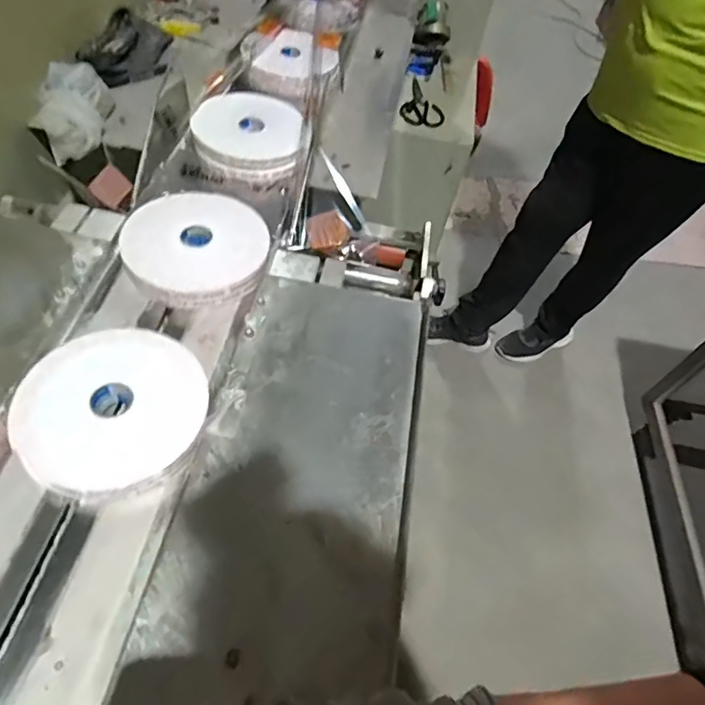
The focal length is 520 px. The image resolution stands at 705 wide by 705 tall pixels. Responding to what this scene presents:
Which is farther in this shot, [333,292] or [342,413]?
[333,292]

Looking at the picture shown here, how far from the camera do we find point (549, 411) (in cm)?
158.6

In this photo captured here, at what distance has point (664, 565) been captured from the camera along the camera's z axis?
1328mm

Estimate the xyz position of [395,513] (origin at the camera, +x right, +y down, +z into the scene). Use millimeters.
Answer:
(41, 155, 505)

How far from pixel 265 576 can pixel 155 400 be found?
21.2 centimetres

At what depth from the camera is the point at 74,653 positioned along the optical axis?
1.408 feet

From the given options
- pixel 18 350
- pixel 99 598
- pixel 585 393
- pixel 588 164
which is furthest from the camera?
pixel 585 393

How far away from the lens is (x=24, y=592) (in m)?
0.456

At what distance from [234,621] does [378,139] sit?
0.763m

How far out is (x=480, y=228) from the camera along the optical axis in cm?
196.5

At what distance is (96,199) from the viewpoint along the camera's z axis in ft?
2.451

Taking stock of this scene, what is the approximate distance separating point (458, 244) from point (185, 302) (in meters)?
1.384

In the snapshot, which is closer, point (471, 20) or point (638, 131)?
point (638, 131)

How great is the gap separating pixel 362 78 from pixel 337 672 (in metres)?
0.999

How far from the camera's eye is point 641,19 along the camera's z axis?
93.7cm

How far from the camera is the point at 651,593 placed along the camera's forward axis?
1324 millimetres

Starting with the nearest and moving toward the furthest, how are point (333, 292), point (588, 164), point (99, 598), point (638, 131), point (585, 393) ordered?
point (99, 598)
point (333, 292)
point (638, 131)
point (588, 164)
point (585, 393)

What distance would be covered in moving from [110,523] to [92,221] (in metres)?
0.455

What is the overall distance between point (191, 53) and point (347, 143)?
0.351 m

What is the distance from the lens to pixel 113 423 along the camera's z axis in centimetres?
52.6

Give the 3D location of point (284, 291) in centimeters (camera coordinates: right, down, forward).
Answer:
(-8.4, -7.5, 64.3)

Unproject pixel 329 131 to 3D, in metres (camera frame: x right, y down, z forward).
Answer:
(-0.040, -0.384, 0.907)

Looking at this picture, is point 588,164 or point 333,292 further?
point 588,164
